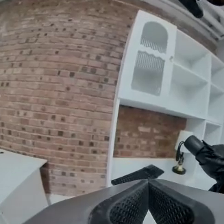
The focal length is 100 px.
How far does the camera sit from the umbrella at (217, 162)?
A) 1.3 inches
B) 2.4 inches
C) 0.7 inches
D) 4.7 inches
D) 4.7 inches
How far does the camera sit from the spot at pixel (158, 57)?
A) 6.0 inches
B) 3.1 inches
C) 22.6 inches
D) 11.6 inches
C) 22.6 inches
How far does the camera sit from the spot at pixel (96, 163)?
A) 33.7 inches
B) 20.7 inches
A) 33.7 inches
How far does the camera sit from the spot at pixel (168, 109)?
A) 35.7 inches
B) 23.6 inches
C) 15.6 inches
B) 23.6 inches
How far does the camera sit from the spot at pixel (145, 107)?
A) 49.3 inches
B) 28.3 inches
B) 28.3 inches
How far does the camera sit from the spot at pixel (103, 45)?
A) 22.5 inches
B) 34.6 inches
B) 34.6 inches
